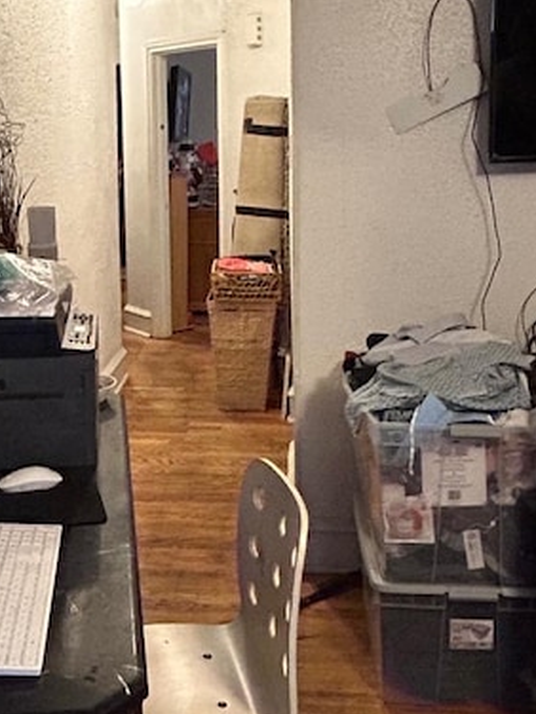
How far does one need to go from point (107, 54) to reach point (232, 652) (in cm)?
367

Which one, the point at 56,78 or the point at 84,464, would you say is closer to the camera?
the point at 84,464

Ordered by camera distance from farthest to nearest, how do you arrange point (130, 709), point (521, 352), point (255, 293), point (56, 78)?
point (255, 293), point (56, 78), point (521, 352), point (130, 709)

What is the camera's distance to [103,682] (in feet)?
3.65

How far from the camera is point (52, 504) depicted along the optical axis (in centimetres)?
156

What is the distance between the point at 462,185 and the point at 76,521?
1.60 metres

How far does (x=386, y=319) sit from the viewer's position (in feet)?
8.81

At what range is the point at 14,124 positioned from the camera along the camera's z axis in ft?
9.02

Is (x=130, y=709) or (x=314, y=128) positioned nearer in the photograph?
(x=130, y=709)

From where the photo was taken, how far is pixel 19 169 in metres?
2.83

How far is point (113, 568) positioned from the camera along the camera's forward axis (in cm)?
137

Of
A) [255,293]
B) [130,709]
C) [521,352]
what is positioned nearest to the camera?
[130,709]

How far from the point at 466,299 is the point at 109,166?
8.74 feet

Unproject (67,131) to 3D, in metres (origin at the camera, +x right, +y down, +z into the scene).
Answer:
(-0.87, -0.98, 3.59)

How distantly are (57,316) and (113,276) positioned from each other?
3257mm

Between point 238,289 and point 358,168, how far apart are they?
1.87 meters

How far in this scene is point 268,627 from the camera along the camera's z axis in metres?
1.54

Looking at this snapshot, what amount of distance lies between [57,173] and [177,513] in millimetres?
1420

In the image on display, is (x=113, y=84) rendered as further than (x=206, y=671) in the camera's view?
Yes

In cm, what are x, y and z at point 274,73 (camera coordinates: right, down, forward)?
(4, -169, 495)

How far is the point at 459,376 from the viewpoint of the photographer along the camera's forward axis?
223 centimetres

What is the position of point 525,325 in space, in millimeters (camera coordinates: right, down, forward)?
(760, -107, 2667)

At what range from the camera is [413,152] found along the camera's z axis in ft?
8.35
